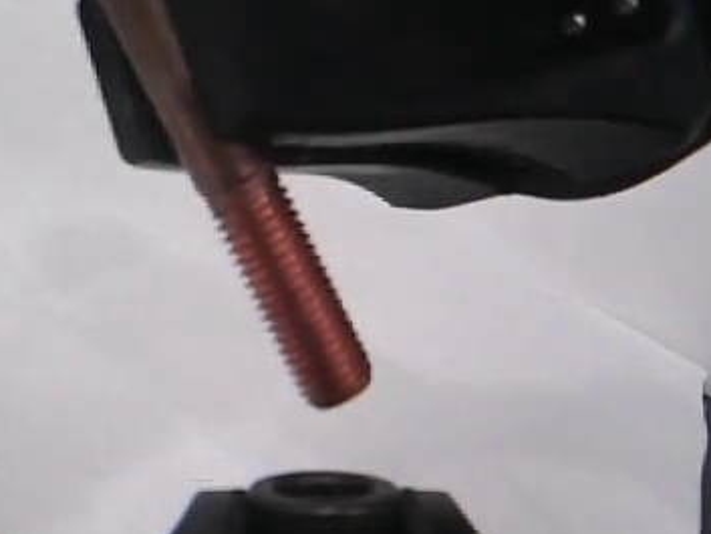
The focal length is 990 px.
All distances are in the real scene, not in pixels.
Checking: how far is point (343,367) from point (317,146)? 3.0 cm.
Checking: how far is point (566,492) from point (411,496)? 35.8 cm.
Checking: how far is point (303,200) from point (198,65)? 47.1 cm.
Camera-to-point (317,146) range? 13.5 cm.
Which of these two is further from the camera: point (303,200), point (198,65)? Point (303,200).
Depth of point (566,492) from the viewer? 45.0 cm.
From where this photo was taken, how far away is point (343,367)? 12.9 cm.
